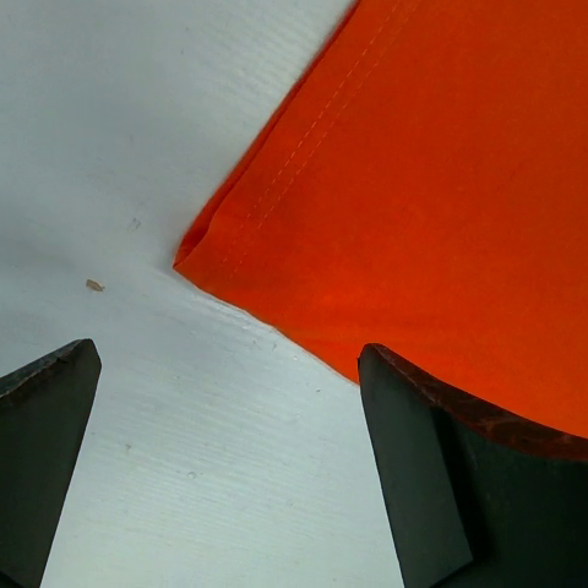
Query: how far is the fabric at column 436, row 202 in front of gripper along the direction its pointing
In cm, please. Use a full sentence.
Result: The remaining forward travel before the fingers are even with the fabric at column 436, row 202 is 6.3 centimeters.
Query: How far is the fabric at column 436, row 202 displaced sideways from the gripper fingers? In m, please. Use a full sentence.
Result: The sideways correction needed to align the end effector with the fabric at column 436, row 202 is 0.079 meters right.
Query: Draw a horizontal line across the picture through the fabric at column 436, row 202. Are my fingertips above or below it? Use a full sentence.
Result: In the picture, the fingertips are below the fabric at column 436, row 202.
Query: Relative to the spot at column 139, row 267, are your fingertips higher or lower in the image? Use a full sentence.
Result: In the image, the fingertips appear lower than the spot at column 139, row 267.
